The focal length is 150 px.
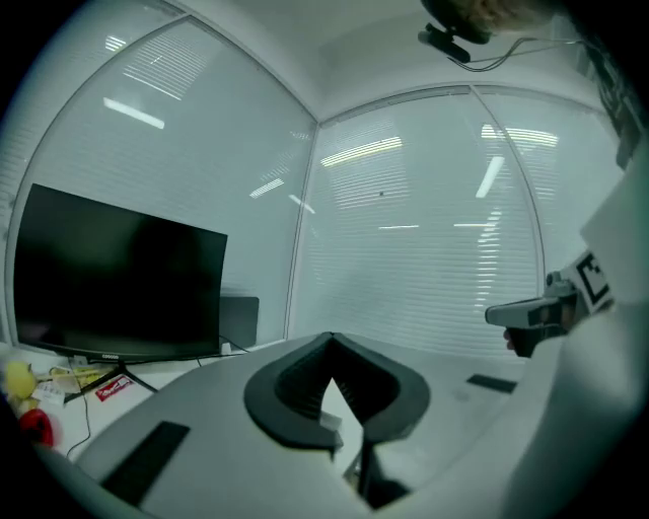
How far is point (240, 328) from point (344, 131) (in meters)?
1.323

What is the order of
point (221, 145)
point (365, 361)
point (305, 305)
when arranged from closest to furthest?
point (365, 361)
point (221, 145)
point (305, 305)

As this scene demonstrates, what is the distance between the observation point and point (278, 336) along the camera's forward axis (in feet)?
2.593

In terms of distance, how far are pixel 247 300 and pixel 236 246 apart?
0.241m

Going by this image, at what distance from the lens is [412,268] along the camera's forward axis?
555 millimetres

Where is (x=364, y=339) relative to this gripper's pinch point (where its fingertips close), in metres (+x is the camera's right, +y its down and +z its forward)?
(0.156, 0.290, 0.493)

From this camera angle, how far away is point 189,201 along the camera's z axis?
0.436 meters

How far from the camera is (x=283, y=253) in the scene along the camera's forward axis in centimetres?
83.3

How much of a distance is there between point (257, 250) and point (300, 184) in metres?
0.526

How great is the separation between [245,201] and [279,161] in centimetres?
34.1

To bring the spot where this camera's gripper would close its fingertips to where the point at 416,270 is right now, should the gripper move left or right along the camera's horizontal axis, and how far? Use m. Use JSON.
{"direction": "right", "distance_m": 0.342}

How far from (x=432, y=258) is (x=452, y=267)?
8.2 centimetres

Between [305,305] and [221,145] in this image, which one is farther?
[305,305]

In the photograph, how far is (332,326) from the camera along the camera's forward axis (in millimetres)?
700

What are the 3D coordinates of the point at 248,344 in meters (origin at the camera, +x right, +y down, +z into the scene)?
(-0.354, 0.389, 0.604)

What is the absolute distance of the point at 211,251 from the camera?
38.0 cm

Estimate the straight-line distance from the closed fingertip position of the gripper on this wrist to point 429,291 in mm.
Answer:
551

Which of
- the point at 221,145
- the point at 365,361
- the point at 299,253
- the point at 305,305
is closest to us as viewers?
the point at 365,361

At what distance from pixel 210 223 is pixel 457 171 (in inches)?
41.62

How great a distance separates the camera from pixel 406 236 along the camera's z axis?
584 mm

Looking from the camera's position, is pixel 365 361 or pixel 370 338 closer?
pixel 365 361

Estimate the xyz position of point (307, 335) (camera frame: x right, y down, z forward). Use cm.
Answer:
(-9.9, 40.7, 76.8)

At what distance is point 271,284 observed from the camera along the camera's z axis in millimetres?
765

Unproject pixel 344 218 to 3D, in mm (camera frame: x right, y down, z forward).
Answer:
(92, -209, 761)

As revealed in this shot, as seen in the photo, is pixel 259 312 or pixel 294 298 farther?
pixel 294 298

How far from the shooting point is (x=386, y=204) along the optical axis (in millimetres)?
651

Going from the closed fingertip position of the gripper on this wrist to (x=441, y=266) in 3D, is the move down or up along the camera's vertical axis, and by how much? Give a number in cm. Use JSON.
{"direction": "up", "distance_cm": 2.8}
